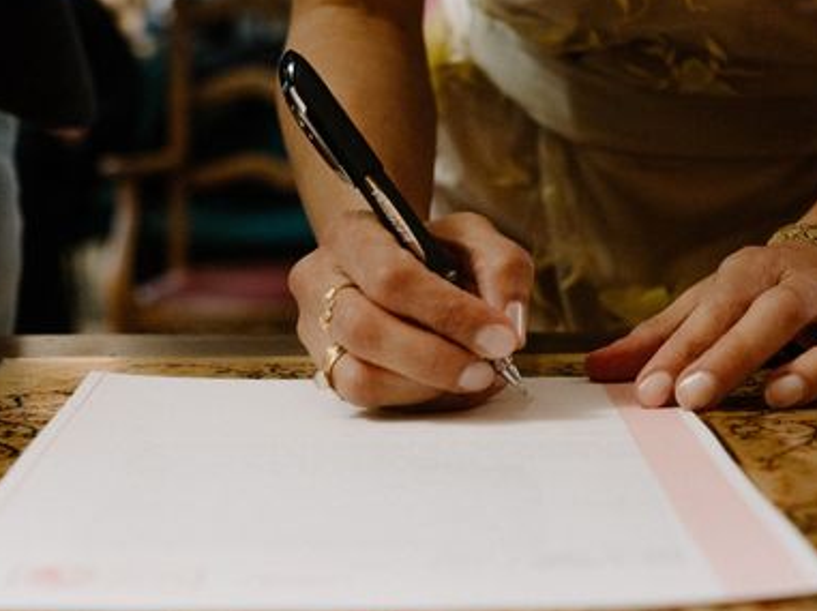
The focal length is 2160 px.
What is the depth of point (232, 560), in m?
0.544
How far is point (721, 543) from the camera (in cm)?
55.2
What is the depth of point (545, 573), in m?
0.536
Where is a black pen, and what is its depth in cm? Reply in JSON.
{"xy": [365, 174], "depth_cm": 70.4}
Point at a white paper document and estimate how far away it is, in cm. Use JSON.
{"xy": [361, 509], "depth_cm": 57.8}
